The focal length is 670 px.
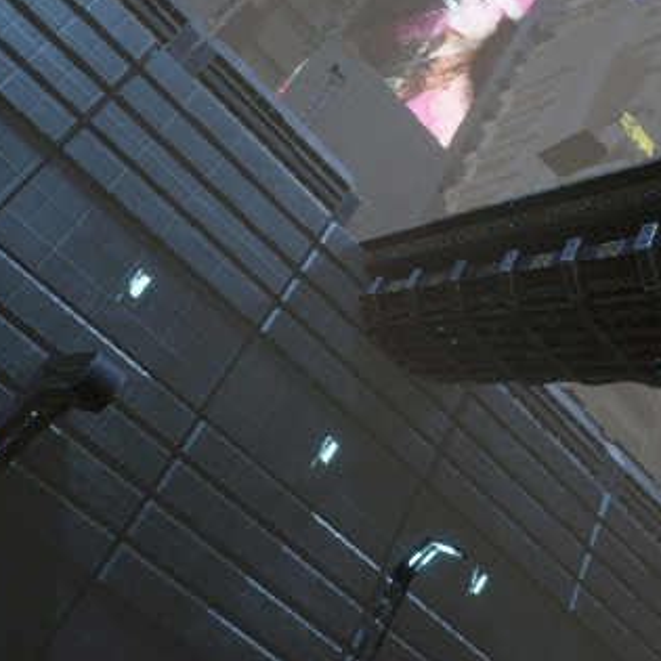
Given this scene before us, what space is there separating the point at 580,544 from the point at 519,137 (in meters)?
62.3

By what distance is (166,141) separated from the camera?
14.4 metres

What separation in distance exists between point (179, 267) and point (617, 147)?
56.8 m

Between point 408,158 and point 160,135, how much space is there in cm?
2141

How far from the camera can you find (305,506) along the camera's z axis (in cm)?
1603

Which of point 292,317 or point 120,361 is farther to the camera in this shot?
point 292,317

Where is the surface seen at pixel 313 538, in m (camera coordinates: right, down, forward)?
(-0.51, 4.51, 16.03)

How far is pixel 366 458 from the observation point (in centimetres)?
1729

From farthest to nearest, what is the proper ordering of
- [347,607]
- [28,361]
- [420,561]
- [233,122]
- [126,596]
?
[347,607]
[233,122]
[126,596]
[28,361]
[420,561]

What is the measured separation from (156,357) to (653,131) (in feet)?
202

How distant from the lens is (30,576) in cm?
1263

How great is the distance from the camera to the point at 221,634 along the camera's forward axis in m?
14.6

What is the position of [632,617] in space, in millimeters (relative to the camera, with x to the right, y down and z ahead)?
(8419, 7960, 22206)

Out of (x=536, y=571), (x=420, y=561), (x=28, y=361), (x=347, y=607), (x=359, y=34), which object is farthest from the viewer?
(x=359, y=34)

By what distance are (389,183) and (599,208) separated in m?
21.4

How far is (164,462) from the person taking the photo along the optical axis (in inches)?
552

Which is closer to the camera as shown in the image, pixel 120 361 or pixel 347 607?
pixel 120 361

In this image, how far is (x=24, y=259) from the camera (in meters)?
12.7

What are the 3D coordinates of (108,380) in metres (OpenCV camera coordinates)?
(-3.32, 0.71, 9.79)

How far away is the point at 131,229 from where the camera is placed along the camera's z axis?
45.9ft

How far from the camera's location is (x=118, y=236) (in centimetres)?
1383

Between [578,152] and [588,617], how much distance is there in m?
25.0

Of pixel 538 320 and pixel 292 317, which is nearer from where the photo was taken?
pixel 538 320
